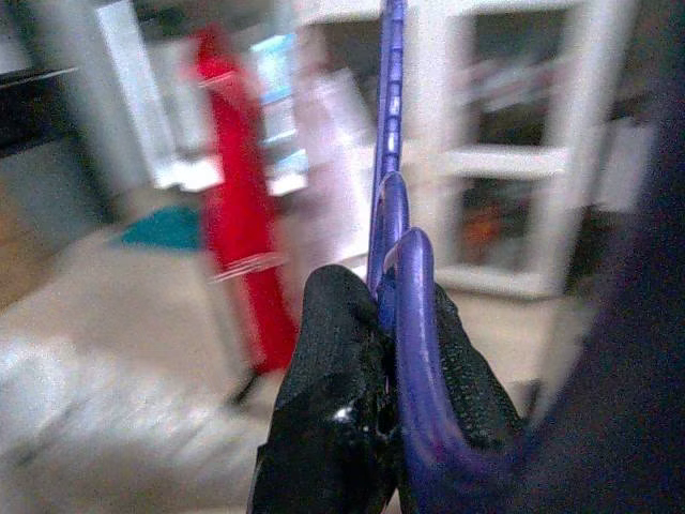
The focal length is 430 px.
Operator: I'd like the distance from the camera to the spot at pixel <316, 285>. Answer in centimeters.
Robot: Roughly 8.0cm.
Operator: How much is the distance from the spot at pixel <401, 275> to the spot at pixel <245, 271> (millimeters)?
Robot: Roughly 524mm.
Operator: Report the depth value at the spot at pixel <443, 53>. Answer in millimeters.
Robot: Roughly 910mm.
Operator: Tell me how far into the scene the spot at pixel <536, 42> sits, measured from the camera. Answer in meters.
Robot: Roughly 0.870m.
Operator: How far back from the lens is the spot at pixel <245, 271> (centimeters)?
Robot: Roughly 57.5cm.
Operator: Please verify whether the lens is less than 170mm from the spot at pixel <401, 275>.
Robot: Yep.
